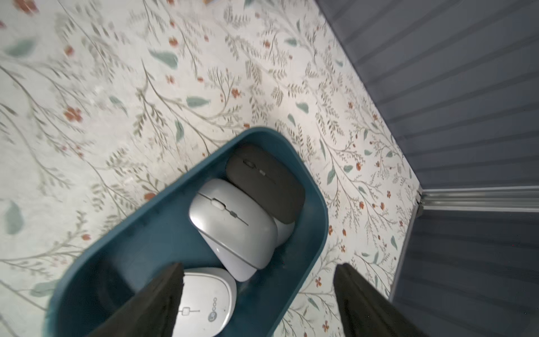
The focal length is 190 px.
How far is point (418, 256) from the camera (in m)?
0.486
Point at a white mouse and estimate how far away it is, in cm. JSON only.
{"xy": [236, 227], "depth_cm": 19.2}
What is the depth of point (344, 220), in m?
0.356
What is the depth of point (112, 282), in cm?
17.8
